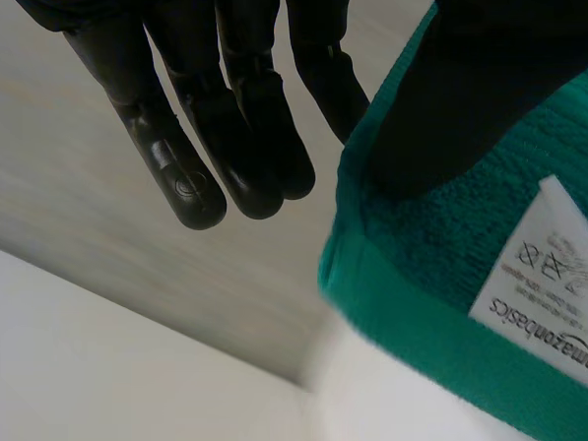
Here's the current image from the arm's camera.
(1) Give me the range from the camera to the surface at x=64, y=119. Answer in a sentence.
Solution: The distance from the camera to the surface at x=64, y=119 comes out to 0.560 m.
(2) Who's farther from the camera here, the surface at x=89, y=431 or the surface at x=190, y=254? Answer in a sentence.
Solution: Comparing how far the surface at x=89, y=431 and the surface at x=190, y=254 are from the camera, the farther is the surface at x=190, y=254.
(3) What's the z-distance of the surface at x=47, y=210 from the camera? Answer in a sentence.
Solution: The distance from the camera to the surface at x=47, y=210 is 0.580 m.
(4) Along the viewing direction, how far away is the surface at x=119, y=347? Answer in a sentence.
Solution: The photo places the surface at x=119, y=347 at a depth of 0.499 m.
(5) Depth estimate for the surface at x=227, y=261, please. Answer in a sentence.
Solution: From the viewpoint of this photo, the surface at x=227, y=261 is 0.626 m away.
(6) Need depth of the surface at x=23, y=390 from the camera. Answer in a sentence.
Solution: The distance from the camera to the surface at x=23, y=390 is 0.362 m.
